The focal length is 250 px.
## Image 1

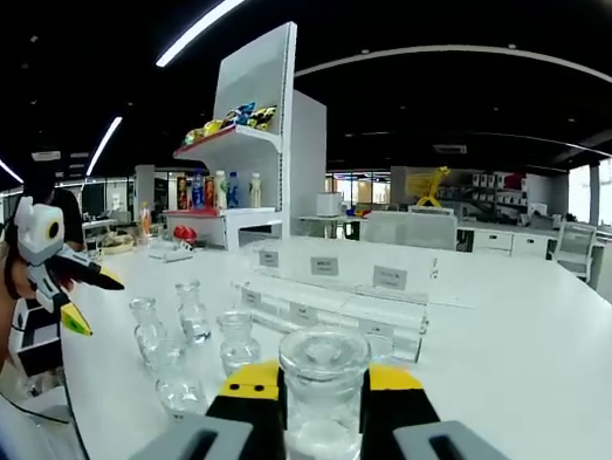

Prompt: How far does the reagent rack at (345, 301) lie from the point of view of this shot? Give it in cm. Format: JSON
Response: {"estimate_cm": 35.2}

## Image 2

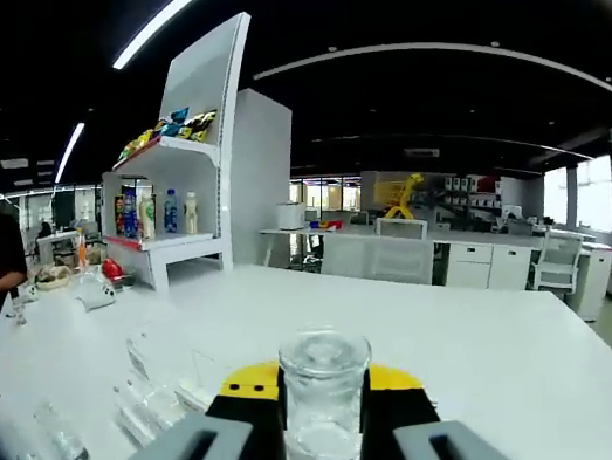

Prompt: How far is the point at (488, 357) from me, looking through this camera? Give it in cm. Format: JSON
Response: {"estimate_cm": 33.0}

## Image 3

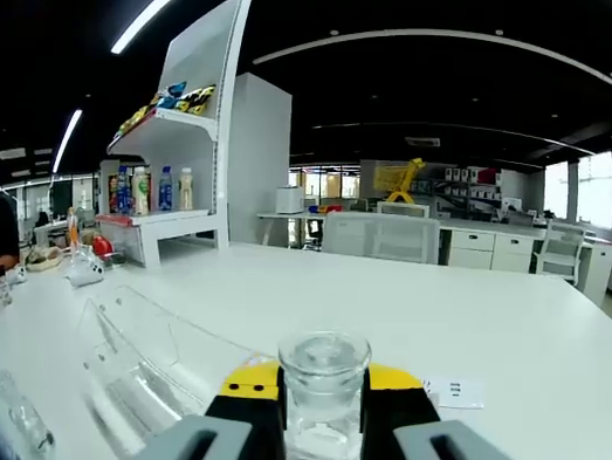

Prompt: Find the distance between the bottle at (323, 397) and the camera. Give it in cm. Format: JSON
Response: {"estimate_cm": 8.0}

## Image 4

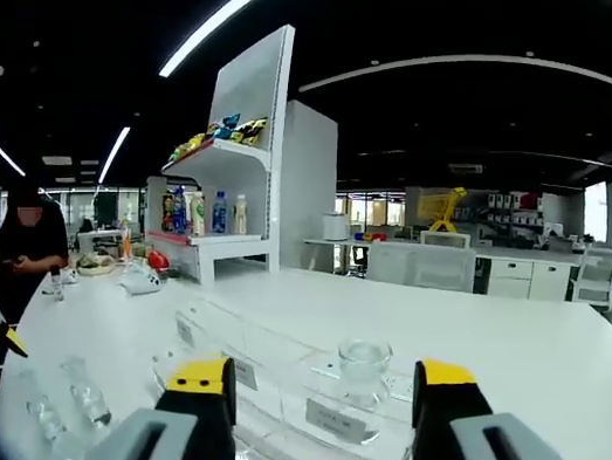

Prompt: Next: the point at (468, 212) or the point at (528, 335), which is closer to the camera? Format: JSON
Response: {"estimate": "point at (528, 335)"}

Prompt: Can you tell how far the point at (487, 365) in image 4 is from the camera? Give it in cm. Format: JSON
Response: {"estimate_cm": 29.3}

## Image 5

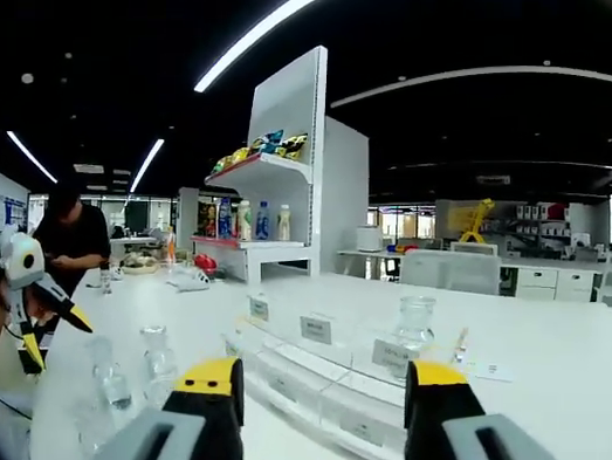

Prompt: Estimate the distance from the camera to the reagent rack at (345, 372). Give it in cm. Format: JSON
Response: {"estimate_cm": 24.0}

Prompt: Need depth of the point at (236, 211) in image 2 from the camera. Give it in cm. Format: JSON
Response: {"estimate_cm": 265.6}

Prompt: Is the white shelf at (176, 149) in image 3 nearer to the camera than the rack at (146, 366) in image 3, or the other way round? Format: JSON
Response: {"estimate": "rack"}

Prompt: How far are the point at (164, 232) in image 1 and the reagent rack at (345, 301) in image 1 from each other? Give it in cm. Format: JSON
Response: {"estimate_cm": 145.9}

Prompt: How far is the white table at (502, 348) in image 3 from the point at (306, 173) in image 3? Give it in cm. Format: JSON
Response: {"estimate_cm": 538.9}

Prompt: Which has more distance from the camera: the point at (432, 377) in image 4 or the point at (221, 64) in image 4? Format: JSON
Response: {"estimate": "point at (221, 64) in image 4"}

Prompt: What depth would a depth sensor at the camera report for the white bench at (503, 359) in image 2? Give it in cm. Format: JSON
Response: {"estimate_cm": 30.6}

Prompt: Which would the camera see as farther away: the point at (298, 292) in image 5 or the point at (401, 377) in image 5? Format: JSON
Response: {"estimate": "point at (298, 292) in image 5"}

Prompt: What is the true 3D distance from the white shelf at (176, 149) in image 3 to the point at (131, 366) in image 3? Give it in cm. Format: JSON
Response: {"estimate_cm": 107.1}

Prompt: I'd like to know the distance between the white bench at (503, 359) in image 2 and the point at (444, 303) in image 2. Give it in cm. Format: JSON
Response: {"estimate_cm": 30.7}

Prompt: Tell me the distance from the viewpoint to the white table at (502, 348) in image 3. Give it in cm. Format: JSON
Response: {"estimate_cm": 26.7}

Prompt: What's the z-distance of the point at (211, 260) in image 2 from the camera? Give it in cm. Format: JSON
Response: {"estimate_cm": 123.6}

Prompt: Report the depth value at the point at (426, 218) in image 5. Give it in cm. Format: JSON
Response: {"estimate_cm": 489.1}

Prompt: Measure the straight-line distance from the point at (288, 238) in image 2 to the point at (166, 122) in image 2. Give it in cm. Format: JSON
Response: {"estimate_cm": 273.8}

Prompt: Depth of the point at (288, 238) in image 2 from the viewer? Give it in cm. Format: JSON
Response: {"estimate_cm": 346.5}

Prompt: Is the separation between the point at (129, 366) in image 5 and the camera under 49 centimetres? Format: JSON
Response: {"estimate": true}

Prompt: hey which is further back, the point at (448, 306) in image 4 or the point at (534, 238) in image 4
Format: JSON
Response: {"estimate": "point at (534, 238) in image 4"}

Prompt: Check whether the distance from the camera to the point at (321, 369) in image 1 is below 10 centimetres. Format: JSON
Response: {"estimate": true}

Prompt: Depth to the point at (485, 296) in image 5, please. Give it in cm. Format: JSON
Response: {"estimate_cm": 70.3}

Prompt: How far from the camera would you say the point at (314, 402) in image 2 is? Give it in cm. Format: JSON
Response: {"estimate_cm": 8.0}

